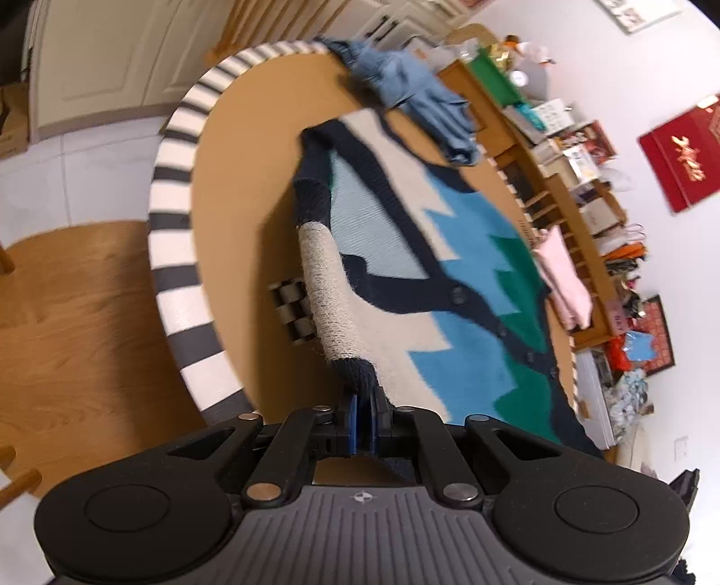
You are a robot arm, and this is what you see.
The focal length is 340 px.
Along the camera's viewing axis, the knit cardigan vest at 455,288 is 39.3 centimetres out.
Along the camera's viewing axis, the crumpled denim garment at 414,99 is 50.9 centimetres out.
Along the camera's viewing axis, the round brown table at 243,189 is 27.0 centimetres out.
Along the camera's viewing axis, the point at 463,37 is 116.4 centimetres out.
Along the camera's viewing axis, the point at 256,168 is 28.7 centimetres out.
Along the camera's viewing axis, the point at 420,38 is 112.2 centimetres out.
